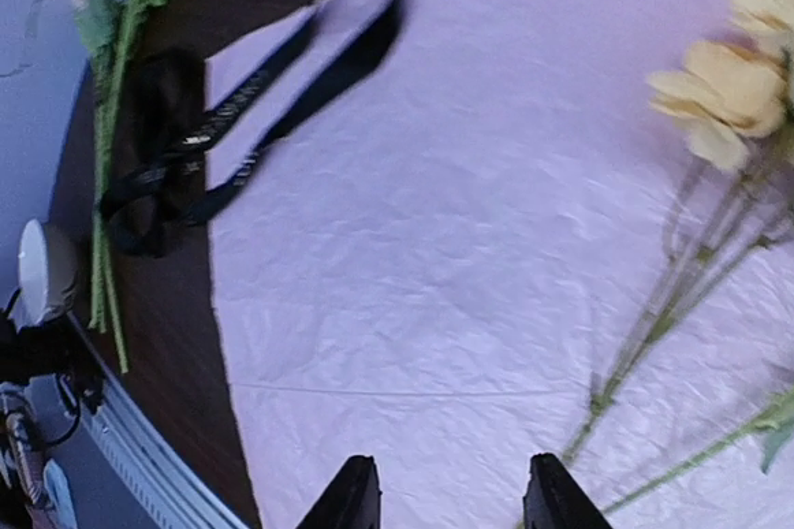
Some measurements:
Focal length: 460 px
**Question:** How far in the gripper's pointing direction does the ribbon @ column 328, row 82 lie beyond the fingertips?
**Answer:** 8.8 in

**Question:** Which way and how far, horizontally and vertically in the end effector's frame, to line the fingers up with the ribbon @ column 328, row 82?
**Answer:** left 2.9 in, then up 2.4 in

